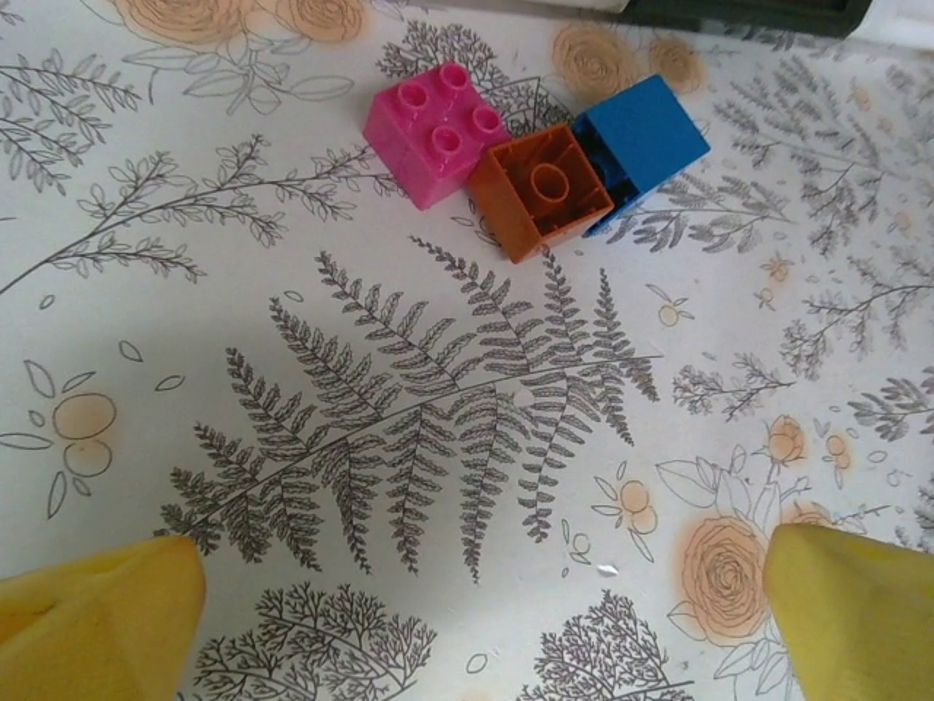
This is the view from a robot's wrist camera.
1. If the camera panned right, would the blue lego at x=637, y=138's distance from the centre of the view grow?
no
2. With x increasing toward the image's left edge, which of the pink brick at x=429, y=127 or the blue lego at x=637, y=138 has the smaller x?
the blue lego
